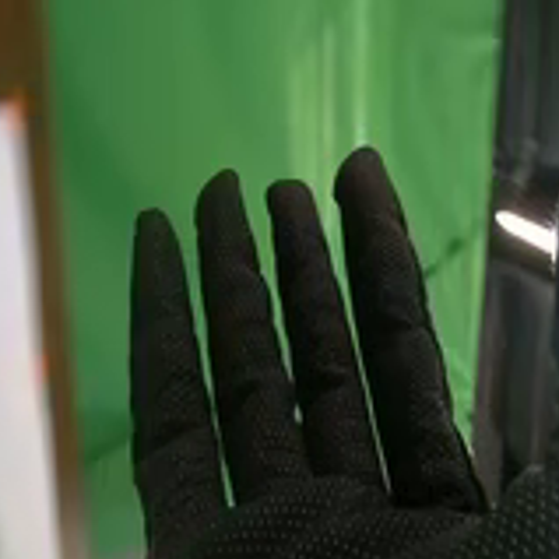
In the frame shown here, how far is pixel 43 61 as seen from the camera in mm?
468

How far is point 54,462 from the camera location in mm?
457

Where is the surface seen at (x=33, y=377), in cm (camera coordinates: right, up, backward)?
(-24.1, -5.5, -42.2)

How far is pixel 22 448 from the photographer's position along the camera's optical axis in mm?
401

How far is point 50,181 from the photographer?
47.3cm

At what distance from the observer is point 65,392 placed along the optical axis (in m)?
0.488

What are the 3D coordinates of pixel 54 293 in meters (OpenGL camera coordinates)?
(-0.246, -0.009, -0.469)

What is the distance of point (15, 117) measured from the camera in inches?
16.09

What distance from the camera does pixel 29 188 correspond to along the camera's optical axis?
0.428 meters

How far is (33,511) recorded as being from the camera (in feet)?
1.359

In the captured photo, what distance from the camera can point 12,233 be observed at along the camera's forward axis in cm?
39.5
